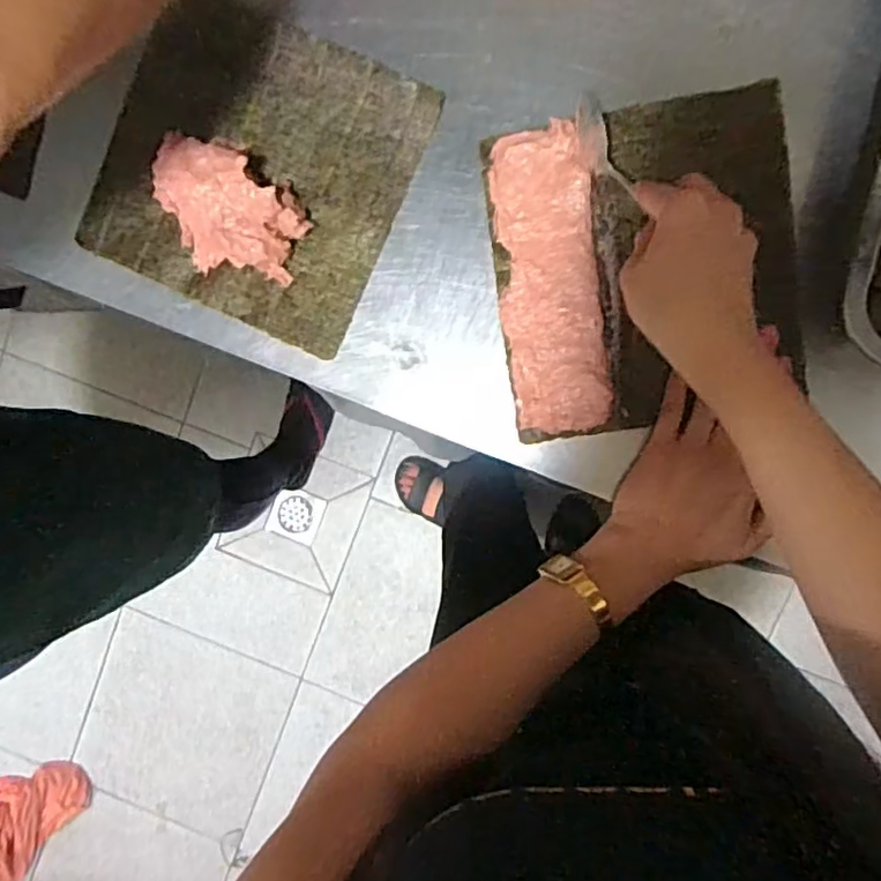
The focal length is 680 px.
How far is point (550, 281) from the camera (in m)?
0.438
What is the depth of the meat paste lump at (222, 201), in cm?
44.7
